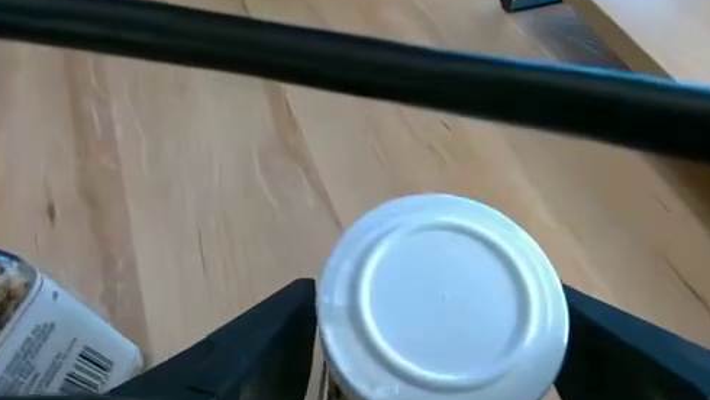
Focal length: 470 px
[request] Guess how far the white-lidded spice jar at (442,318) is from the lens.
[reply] ~0.079 meters
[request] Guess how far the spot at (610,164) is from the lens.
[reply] ~0.237 meters
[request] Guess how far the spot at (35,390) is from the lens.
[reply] ~0.123 meters
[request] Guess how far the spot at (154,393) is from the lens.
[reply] ~0.058 meters
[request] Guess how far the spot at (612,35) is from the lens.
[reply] ~0.235 meters
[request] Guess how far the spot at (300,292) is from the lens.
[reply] ~0.098 meters
